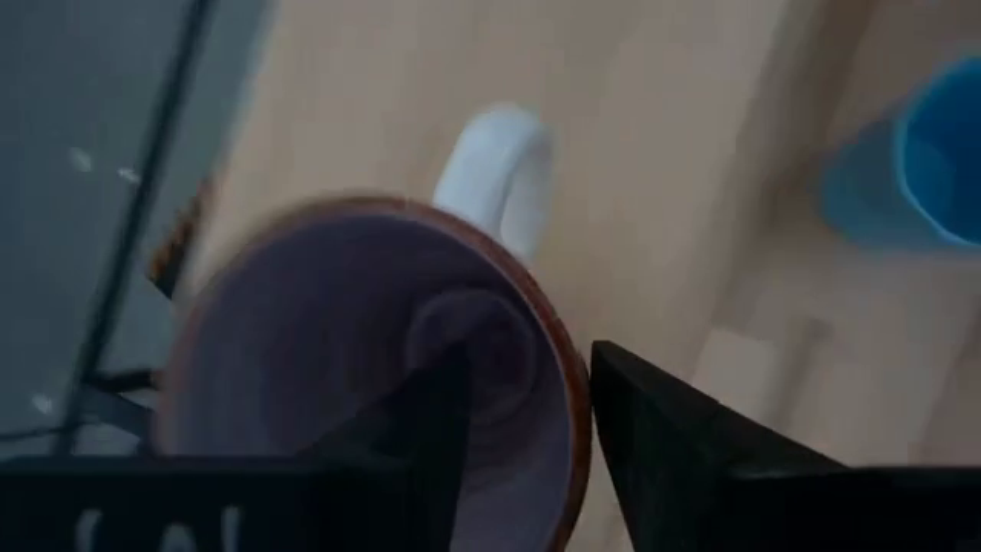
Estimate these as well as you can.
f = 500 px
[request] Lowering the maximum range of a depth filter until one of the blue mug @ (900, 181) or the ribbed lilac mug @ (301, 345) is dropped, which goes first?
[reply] the blue mug
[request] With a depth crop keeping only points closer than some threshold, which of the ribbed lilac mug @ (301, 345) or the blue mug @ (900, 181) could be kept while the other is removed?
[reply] the ribbed lilac mug
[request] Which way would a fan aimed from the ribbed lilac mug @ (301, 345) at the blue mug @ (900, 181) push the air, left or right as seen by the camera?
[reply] right
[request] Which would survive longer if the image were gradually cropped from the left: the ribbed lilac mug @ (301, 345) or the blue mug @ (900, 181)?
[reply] the blue mug
